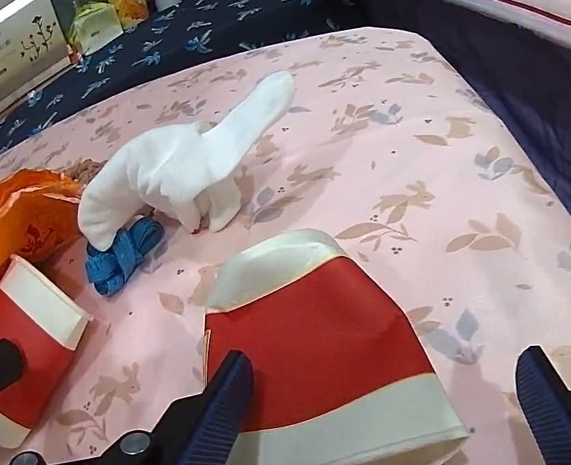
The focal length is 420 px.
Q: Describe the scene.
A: A red and white object with a folded, boxy shape sits on a pale pink floral cloth, with part of a similar one at the left edge. Behind it are a white item with a long raised end, a blue bundle and something shiny and orange. Dark gripper parts show along the bottom and right edges.
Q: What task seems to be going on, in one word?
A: Grasping
Q: What depth would a depth sensor at the camera report for the blue ribbon at pixel 124,257?
A: ~20.8 cm.
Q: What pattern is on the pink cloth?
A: Leafy floral sprigs
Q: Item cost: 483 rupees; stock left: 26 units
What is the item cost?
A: 483 rupees
